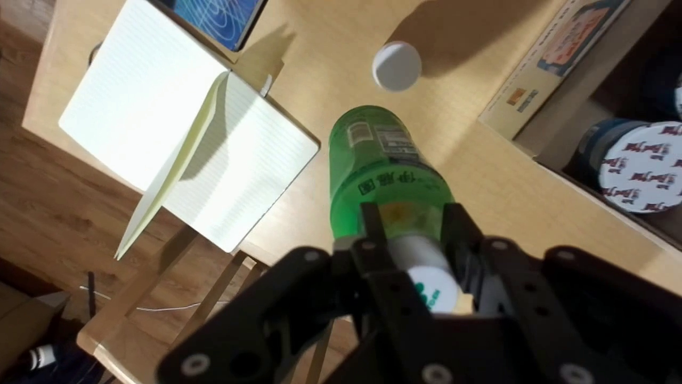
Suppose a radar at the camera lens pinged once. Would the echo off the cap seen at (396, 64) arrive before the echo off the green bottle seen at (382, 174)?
no
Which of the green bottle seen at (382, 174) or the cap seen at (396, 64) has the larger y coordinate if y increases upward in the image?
the cap
